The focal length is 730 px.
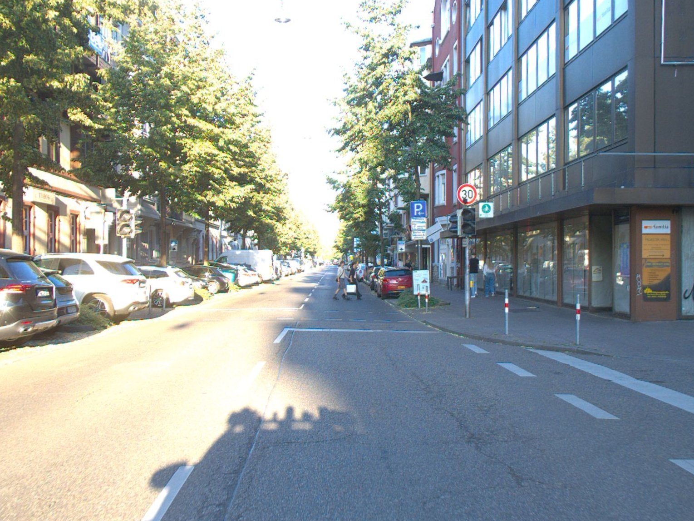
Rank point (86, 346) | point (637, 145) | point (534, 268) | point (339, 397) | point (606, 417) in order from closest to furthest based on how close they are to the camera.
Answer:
1. point (606, 417)
2. point (339, 397)
3. point (86, 346)
4. point (637, 145)
5. point (534, 268)

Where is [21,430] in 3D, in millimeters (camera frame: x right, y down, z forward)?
(-2998, 1490, 6730)

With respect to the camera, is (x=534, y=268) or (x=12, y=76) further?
(x=534, y=268)

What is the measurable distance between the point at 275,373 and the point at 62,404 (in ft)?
9.90

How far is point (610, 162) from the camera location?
19872 millimetres

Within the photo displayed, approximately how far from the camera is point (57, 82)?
15.7 metres

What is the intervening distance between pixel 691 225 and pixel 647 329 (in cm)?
354

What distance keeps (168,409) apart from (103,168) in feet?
82.7

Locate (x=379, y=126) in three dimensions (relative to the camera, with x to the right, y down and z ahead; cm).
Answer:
(130, -513, 2948)

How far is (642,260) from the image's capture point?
59.7 ft

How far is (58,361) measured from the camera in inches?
454

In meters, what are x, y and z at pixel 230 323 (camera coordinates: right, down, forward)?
(-3.05, 1.57, 19.21)

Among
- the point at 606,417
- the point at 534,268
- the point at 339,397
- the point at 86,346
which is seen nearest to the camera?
the point at 606,417

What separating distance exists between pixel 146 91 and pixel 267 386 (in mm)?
23473

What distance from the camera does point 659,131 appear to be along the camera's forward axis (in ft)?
59.4

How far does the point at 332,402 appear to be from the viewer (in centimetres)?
803

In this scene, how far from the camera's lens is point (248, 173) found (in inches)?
1608

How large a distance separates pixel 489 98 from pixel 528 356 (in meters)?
25.7

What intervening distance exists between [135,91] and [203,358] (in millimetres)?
23222

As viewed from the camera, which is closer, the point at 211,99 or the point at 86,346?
the point at 86,346

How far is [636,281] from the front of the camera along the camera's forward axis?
18304 millimetres

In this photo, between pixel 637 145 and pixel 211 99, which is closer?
pixel 637 145

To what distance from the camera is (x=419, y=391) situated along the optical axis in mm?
8818
